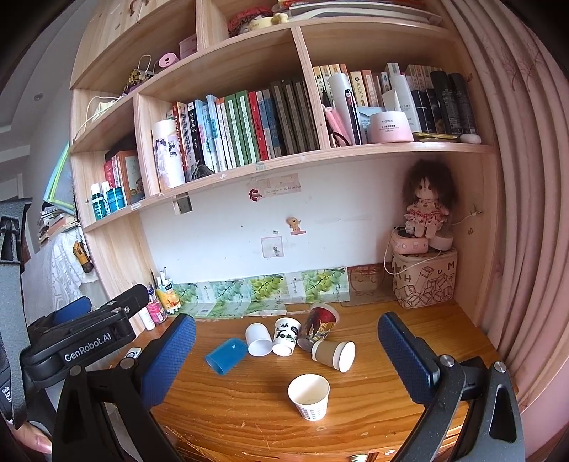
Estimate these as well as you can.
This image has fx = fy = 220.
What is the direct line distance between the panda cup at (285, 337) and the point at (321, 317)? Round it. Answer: 0.11 m
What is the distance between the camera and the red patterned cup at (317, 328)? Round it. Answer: 0.52 m
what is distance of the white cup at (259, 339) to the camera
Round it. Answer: 0.52 m
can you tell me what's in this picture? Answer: a gripper reaches toward a wooden desk with several cups on it, below shelves full of books and beside a pink curtain, with a doll sitting at the back.
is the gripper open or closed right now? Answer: it's open
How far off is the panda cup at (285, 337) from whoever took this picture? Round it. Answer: 0.52 m
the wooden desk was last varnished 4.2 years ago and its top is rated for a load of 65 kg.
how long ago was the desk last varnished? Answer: 4.2 years ago
